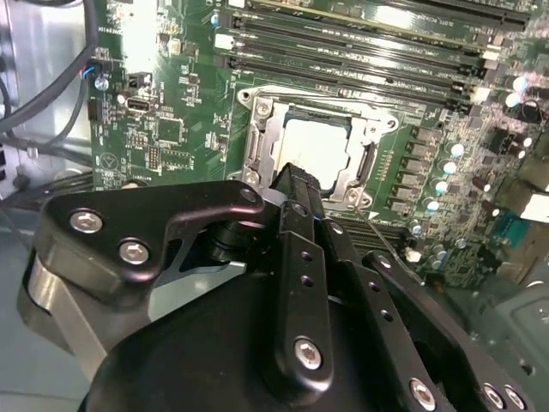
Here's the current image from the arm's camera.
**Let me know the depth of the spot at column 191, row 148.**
roughly 0.228 meters

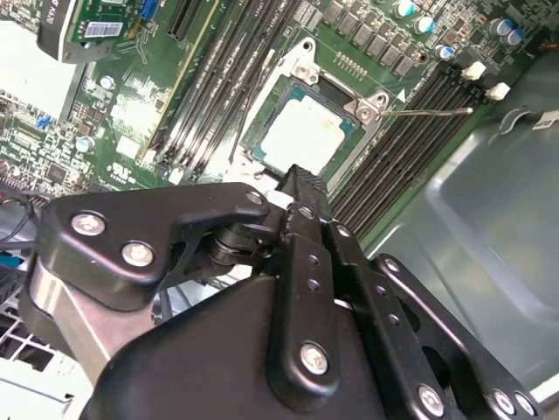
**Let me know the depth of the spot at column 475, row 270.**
roughly 0.174 meters

